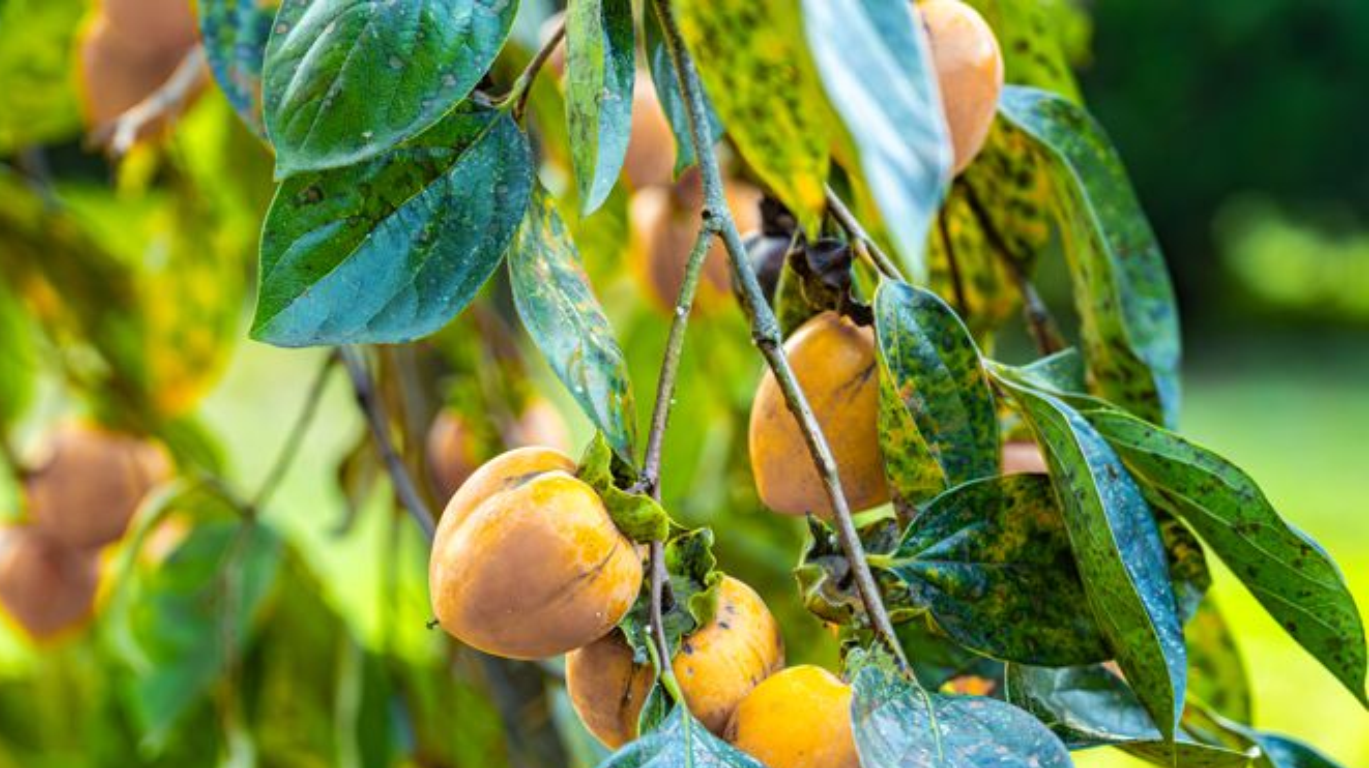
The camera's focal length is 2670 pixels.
To grasp the thin twig seen at (661, 421), the gripper must open about 0.3 cm.
Physically, the dark green leaf seen at (1111, 551) is about 10.1 cm in length.
